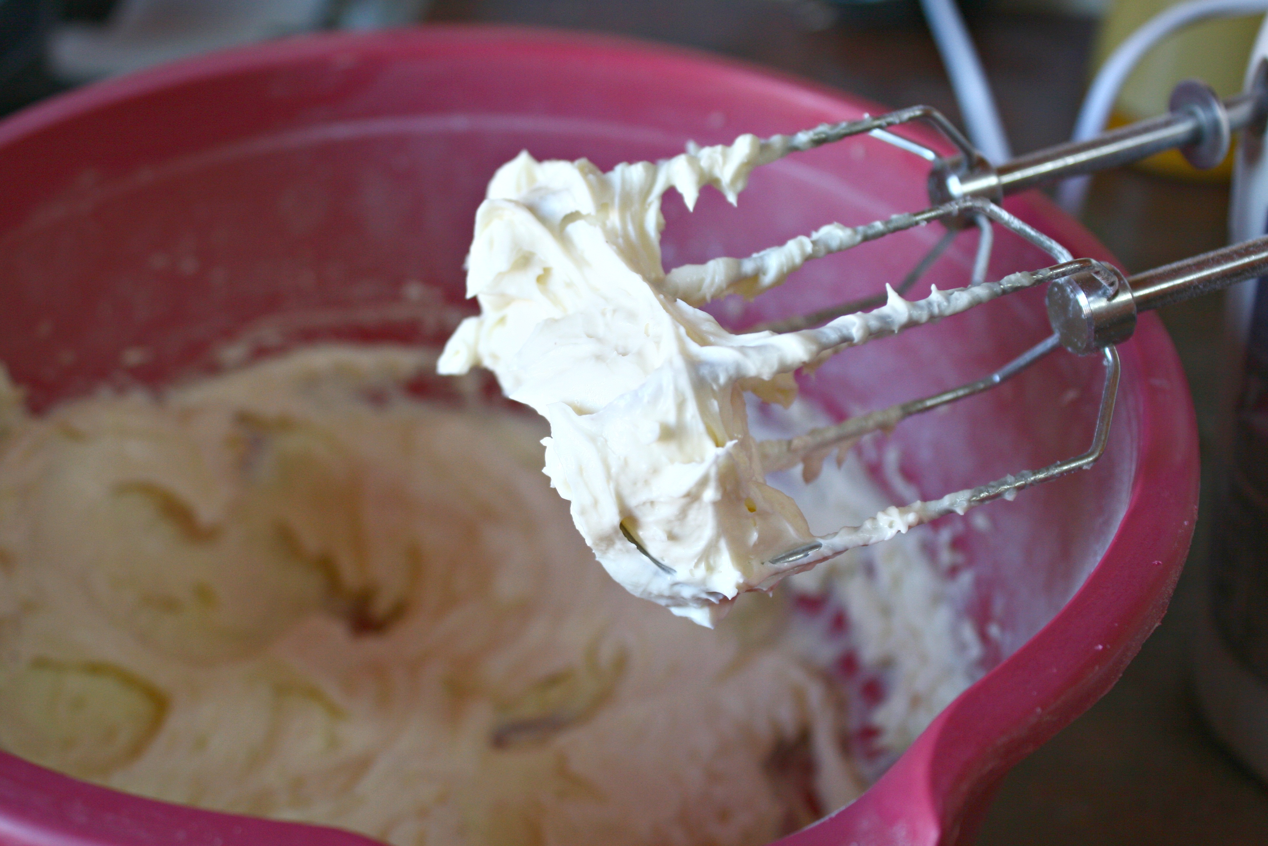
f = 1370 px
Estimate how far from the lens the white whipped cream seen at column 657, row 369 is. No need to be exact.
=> 207 mm
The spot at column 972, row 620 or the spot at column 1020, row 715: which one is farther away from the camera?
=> The spot at column 972, row 620
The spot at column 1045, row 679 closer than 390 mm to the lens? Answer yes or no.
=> Yes
